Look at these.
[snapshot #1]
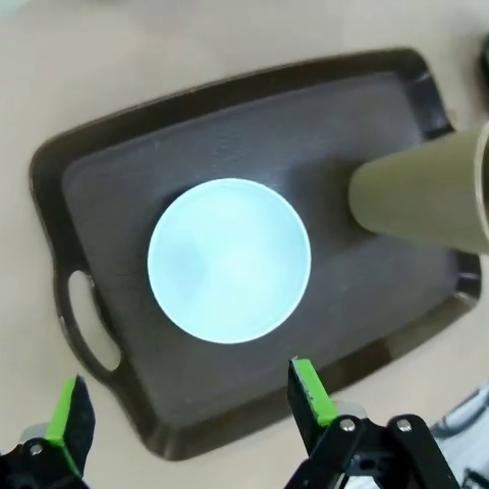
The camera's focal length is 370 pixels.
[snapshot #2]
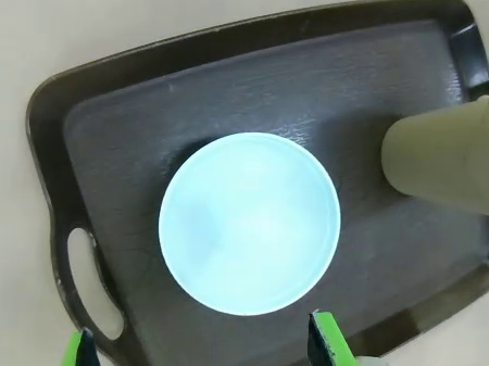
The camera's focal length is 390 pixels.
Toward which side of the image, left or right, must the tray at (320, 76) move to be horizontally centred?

Left

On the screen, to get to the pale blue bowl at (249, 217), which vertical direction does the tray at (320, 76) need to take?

Down

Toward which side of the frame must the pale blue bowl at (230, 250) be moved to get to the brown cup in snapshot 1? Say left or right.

Right

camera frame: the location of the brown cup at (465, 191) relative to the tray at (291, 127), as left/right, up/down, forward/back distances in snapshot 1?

Right by 73 mm; down by 75 mm; back by 135 mm

